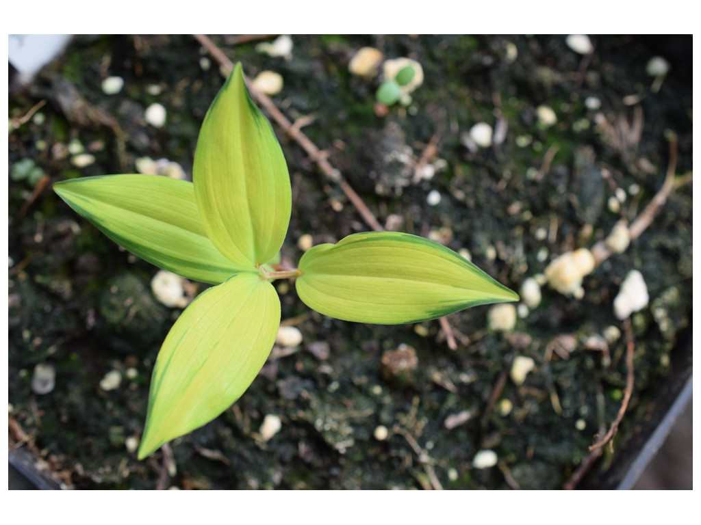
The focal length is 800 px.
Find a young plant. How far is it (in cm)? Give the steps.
Pixel: (239, 257)
Edges: (61, 197), (517, 299)
Size in the image = √((517 − 61)² + (299 − 197)²) = 467 px
Actual size ≈ 5.9 cm
Distance from the camera = focal length × actual size ÷ size in the image = 800 × 5.9 ÷ 467 = 10.1 cm
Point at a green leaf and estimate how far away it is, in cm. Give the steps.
Pixel: (393, 280)
Edges: (300, 275), (517, 297)
Size in the image = √((517 − 300)² + (297 − 275)²) = 218 px
Actual size ≈ 2.8 cm
Distance from the camera = focal length × actual size ÷ size in the image = 800 × 2.8 ÷ 218 = 10.3 cm
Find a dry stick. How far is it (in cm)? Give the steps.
Pixel: (312, 154)
Edges: (202, 34), (455, 348)
Size in the image = √((455 − 202)² + (348 − 34)²) = 403 px
Actual size ≈ 7.2 cm
Distance from the camera = focal length × actual size ÷ size in the image = 800 × 7.2 ÷ 403 = 14.3 cm
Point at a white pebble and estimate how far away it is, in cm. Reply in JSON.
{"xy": [570, 271], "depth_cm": 14.2}
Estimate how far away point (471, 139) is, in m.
0.146
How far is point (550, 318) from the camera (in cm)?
14.4
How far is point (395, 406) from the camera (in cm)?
14.0
